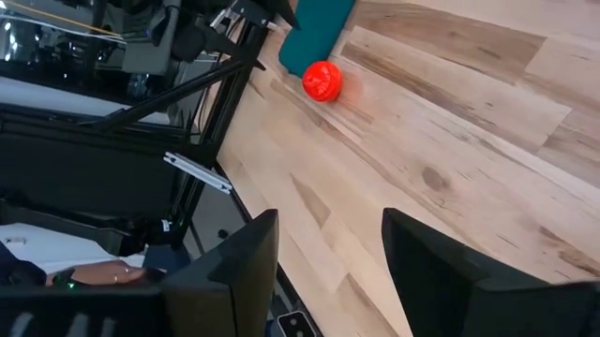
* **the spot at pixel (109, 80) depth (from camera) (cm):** 313.6
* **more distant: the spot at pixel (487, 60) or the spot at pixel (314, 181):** spot at pixel (314, 181)
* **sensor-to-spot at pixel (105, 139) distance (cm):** 53.5
